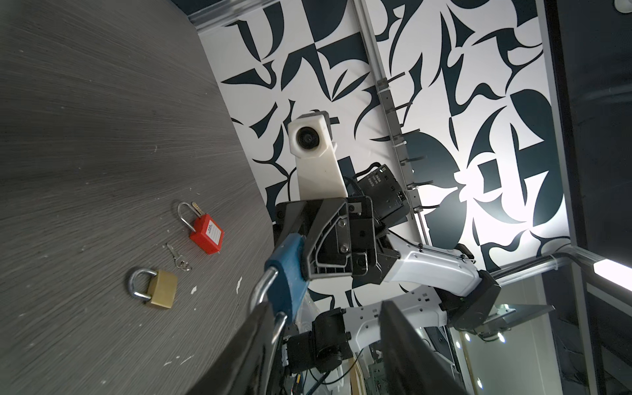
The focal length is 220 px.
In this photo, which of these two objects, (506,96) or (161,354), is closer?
(161,354)

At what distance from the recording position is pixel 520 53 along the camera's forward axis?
2.142 feet

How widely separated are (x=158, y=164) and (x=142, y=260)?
0.129 m

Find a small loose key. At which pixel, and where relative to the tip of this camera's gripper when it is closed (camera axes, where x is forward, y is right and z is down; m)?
[178,257], offset (0.195, -0.191, 0.034)

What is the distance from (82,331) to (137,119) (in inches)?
9.29

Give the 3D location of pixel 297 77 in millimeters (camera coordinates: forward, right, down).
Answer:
(667, -81, -315)

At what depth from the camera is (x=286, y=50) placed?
653 millimetres

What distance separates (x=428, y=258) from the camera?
1.171ft

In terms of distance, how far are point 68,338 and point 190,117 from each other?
35.4 cm

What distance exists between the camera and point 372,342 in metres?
0.421

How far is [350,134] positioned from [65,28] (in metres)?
0.583

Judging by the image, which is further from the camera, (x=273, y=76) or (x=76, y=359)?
(x=273, y=76)

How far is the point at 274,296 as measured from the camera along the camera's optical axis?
0.119m

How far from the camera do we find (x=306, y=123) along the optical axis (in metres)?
0.193

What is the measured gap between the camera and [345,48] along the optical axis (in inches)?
25.69

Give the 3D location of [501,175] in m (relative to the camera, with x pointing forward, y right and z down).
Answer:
(0.717, 0.575, -0.040)

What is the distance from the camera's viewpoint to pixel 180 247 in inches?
11.79

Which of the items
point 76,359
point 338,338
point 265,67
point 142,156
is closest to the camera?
point 76,359
